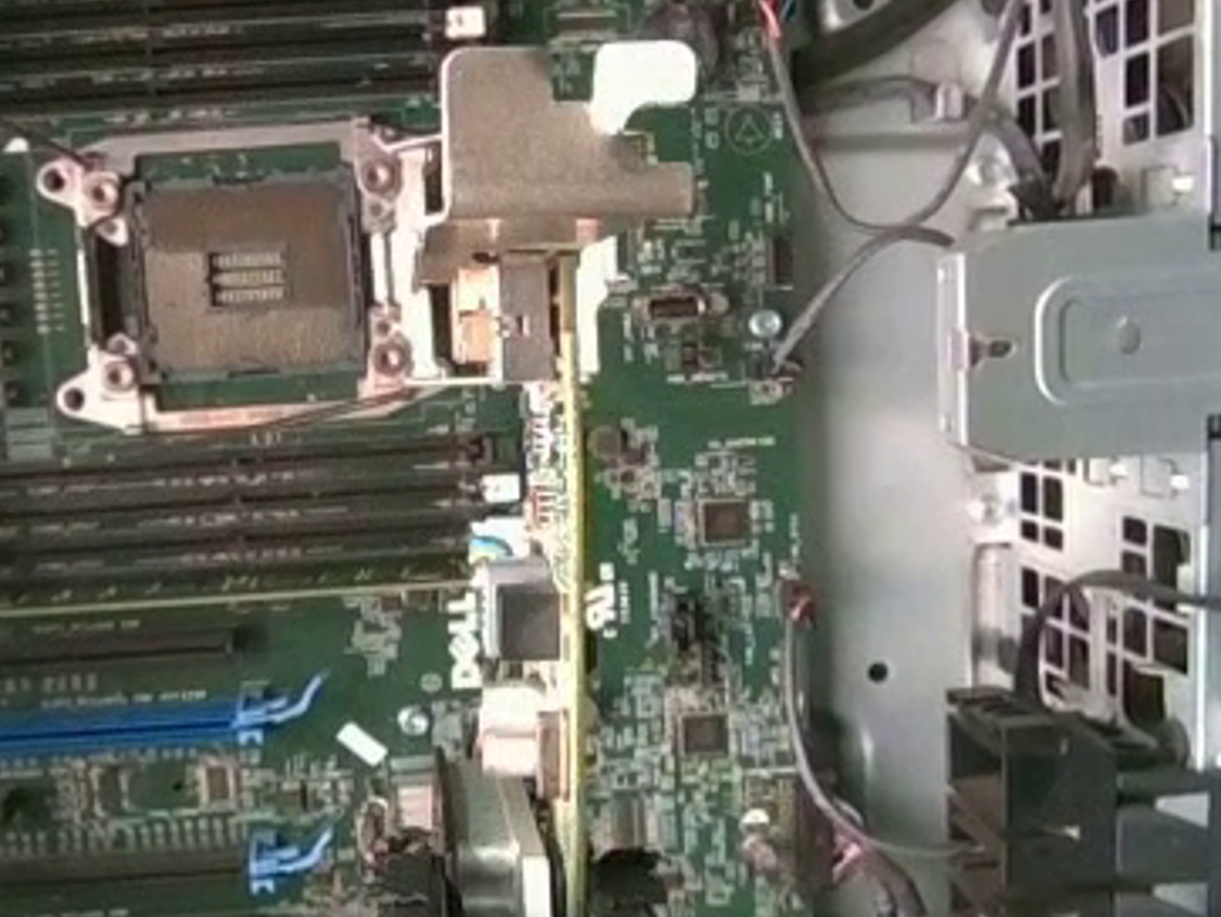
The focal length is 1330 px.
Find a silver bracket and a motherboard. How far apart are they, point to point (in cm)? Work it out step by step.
Silver bracket: pixel (1104, 335), depth ~ 27.2 cm
Motherboard: pixel (244, 426), depth ~ 34.7 cm
Offset across the image ~ 18.8 cm
Depth offset = 34.7 - 27.2 = 7.5 cm
Distance = sqrt(offset across the image**2 + depth offset**2) = sqrt(18.8**2 + 7.5**2) = 20.2 cm
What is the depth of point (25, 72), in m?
0.336
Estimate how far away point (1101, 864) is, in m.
0.292
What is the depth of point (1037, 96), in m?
0.341
